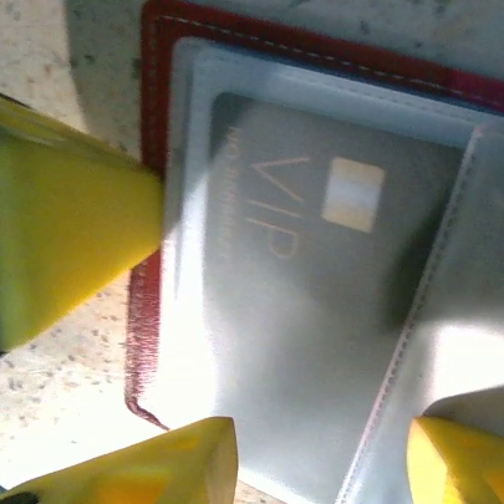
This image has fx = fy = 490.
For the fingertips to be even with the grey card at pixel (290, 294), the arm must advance 0.4in.
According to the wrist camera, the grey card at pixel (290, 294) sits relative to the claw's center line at 1.1in up.
